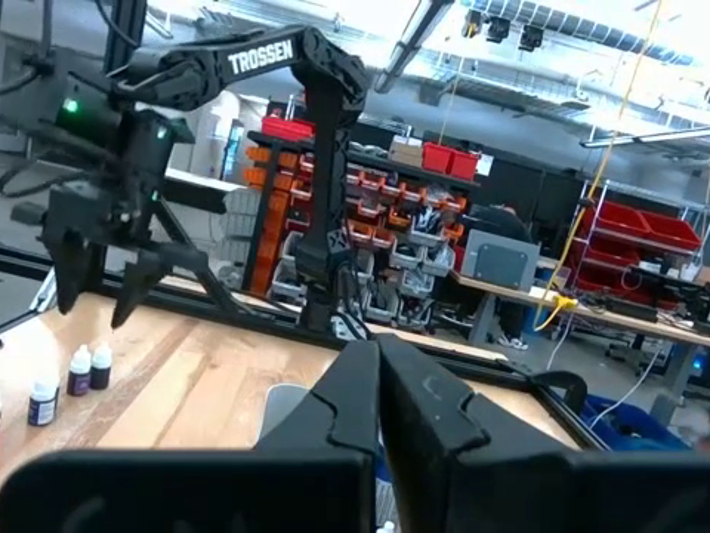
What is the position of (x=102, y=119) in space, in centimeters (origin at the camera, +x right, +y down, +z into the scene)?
(-21.7, -12.7, 39.9)

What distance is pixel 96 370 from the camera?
457 millimetres

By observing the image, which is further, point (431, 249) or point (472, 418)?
point (431, 249)

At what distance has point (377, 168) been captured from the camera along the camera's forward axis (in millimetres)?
2295

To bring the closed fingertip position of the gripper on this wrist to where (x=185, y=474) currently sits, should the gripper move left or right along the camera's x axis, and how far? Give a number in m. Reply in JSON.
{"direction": "left", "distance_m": 0.017}

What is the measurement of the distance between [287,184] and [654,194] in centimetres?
391.8

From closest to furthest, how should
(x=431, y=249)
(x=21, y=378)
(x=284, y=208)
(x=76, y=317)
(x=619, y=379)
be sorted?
1. (x=21, y=378)
2. (x=76, y=317)
3. (x=431, y=249)
4. (x=284, y=208)
5. (x=619, y=379)

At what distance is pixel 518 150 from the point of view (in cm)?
476.0

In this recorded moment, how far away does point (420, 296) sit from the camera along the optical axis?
2.32 metres

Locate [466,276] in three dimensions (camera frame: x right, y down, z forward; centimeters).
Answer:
(53.8, 4.6, 235.5)

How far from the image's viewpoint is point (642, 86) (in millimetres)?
4366

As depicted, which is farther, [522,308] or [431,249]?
[522,308]

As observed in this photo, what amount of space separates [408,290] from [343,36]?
320.0 centimetres

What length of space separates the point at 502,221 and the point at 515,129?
2616 millimetres

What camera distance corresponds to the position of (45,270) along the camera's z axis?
2.281 feet

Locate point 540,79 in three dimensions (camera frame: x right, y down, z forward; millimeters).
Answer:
(1737, -1759, 4579)

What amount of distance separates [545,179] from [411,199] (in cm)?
285.3

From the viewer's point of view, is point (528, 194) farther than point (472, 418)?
Yes

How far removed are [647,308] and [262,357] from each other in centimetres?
268.6

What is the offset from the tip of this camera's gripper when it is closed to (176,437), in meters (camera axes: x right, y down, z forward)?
(-0.167, 0.136, 0.315)

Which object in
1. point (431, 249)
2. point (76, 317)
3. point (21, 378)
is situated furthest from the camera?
point (431, 249)

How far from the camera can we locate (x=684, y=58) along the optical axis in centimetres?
403.7

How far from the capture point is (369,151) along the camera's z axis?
2.30 metres

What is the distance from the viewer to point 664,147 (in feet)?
15.52

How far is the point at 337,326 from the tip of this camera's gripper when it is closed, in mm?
656

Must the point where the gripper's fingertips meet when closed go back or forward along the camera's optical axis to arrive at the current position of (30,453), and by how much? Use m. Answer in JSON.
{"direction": "forward", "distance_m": 0.244}

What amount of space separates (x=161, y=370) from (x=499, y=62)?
15.526 ft
